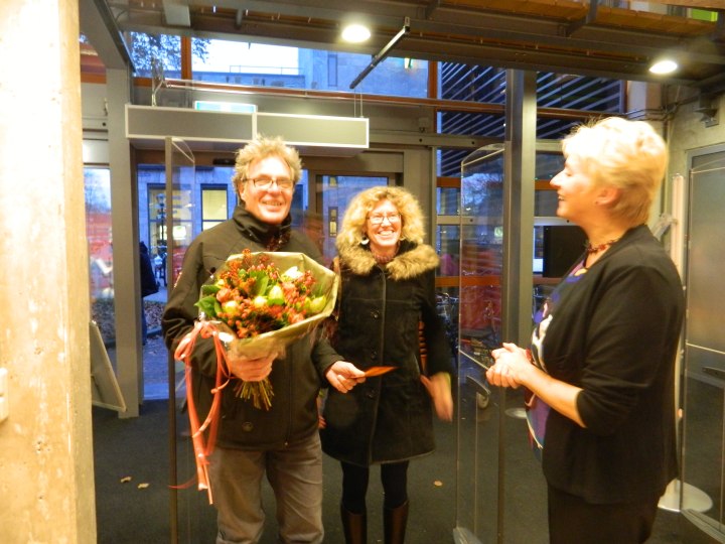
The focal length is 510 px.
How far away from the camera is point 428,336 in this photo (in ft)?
6.59

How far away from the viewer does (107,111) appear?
4.17 m

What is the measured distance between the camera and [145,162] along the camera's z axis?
453 cm

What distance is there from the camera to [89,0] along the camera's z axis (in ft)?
9.45

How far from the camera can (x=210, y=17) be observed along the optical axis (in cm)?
317

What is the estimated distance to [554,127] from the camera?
5590 millimetres

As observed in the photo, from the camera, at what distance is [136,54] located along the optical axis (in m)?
4.36

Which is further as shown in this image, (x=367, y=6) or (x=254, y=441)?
(x=367, y=6)

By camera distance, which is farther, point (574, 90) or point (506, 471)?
point (574, 90)

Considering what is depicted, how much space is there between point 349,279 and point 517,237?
10.4 ft

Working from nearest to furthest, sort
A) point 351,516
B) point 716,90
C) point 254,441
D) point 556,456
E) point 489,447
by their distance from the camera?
point 556,456, point 254,441, point 351,516, point 489,447, point 716,90

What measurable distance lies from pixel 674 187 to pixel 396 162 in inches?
119

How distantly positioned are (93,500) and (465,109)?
4.74 metres

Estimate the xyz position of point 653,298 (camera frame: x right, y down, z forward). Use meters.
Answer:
(0.61, 0.06, 1.06)

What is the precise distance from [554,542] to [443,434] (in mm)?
2702

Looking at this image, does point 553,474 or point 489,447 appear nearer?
point 553,474

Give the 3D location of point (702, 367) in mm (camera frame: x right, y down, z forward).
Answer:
(1807, 506, 2691)

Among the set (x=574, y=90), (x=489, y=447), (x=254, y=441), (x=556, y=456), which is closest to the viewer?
(x=556, y=456)

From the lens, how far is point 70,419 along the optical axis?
1.39m

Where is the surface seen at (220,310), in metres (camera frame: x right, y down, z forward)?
(-0.36, 0.10, 1.27)

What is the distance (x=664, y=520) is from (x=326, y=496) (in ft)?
5.96

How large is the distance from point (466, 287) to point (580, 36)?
183 centimetres

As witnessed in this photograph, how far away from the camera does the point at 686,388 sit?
2691 millimetres
